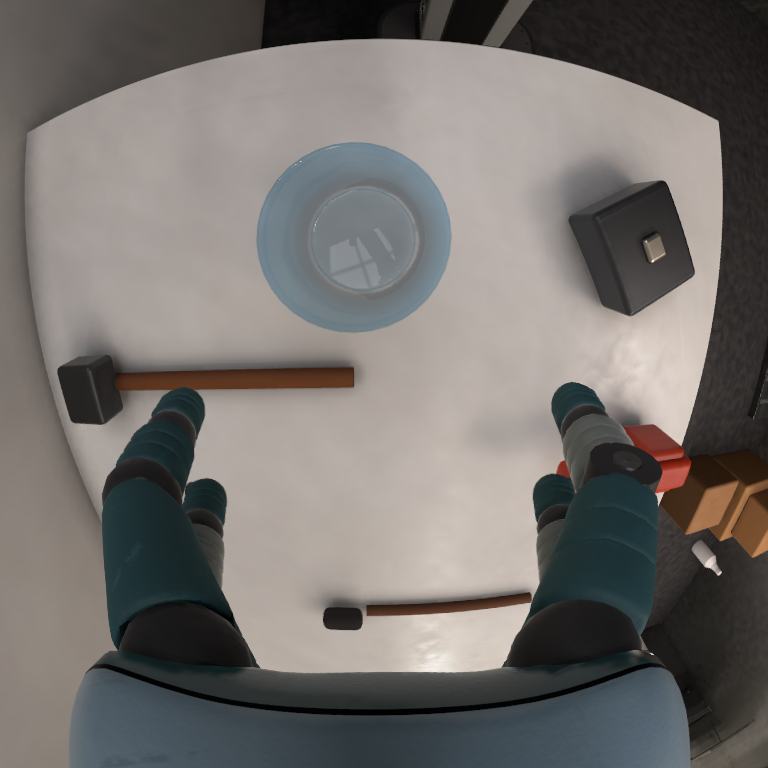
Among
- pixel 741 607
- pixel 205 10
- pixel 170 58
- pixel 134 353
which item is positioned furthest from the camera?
pixel 741 607

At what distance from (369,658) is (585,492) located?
0.601 metres

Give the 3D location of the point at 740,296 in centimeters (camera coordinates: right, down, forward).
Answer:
(165.4, -40.6, 117.2)

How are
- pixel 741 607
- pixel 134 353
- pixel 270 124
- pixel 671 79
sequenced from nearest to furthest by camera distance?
pixel 270 124, pixel 134 353, pixel 671 79, pixel 741 607

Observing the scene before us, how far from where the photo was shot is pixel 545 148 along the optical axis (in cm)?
25.2

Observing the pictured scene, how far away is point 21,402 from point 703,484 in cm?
212.3

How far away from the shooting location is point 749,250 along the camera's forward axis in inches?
42.94

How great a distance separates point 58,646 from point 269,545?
1.029 ft

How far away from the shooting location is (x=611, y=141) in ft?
0.804

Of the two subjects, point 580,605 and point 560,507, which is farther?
point 560,507

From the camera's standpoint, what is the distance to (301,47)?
218 mm

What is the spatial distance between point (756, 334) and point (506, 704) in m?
2.238

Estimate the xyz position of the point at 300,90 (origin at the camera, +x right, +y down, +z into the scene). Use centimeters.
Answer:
(-6.6, -23.3, 23.3)

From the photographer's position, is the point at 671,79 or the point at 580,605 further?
the point at 671,79

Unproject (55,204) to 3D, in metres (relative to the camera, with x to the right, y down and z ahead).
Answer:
(-0.331, -0.181, 0.249)

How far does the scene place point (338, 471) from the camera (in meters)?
0.357

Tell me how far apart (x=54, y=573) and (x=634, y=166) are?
0.739 meters

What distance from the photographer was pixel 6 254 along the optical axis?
23.3 centimetres

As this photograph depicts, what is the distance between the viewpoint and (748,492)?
1.197 m

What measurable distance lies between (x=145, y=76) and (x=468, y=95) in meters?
0.558

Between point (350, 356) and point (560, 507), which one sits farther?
point (350, 356)

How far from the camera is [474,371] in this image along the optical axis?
0.322 m

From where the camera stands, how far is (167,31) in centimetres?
39.3
